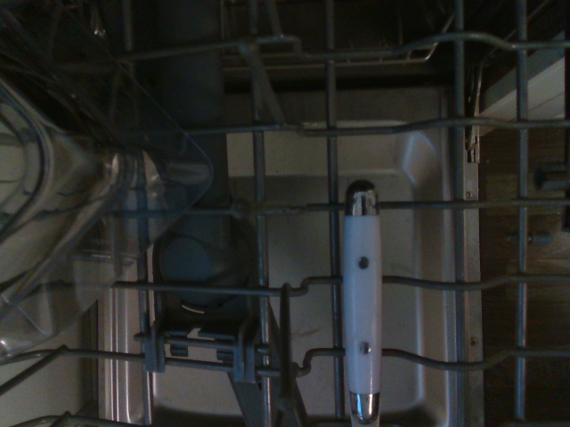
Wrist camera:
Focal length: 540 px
Prompt: Q: distance between the point at [205, 306] and the point at [233, 302], in millimeters?
Response: 12 mm

Prompt: Q: distance between the point at [170, 262] and the point at [204, 277], in millimeters?
Response: 15 mm

Prompt: Find the depth of the point at [233, 302]. Measure in millimeters.
Response: 219 mm

Prompt: Need depth of the point at [204, 277] from the camera. Measure in millimeters.
Response: 213 mm

Prompt: The point at [205, 306] is how far from the camera, in millimeters?
Response: 220 mm

